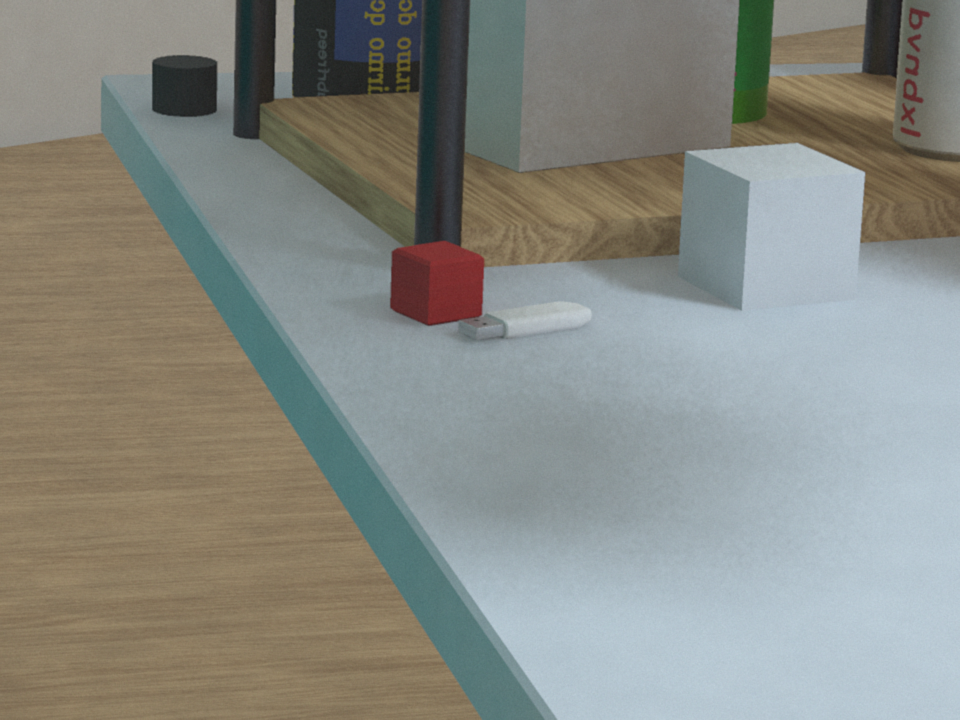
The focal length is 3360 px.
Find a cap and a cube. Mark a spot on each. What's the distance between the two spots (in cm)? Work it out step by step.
Cap: at (184, 85), depth ≈ 154.0 cm
Cube: at (770, 226), depth ≈ 126.1 cm
Difference in the image plane ≈ 25.6 cm
Depth difference = 154.0 − 126.1 = 27.9 cm
Total distance = √(difference in the image plane² + depth difference²) = √(25.6² + 27.9²) = 37.9 cm
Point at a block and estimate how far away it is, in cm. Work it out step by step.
Pixel: (437, 283)
Edge pixels: (391, 282), (482, 284)
Size in pixels = √((482 − 391)² + (284 − 282)²) = 91 px
True size ≈ 3.4 cm
Depth = focal length × true size ÷ size in pixels = 3360 × 3.4 ÷ 91 = 125.5 cm
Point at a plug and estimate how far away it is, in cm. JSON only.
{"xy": [526, 321], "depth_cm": 121.9}
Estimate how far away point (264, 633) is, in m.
2.672
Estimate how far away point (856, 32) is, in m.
5.162
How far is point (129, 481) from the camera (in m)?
3.013
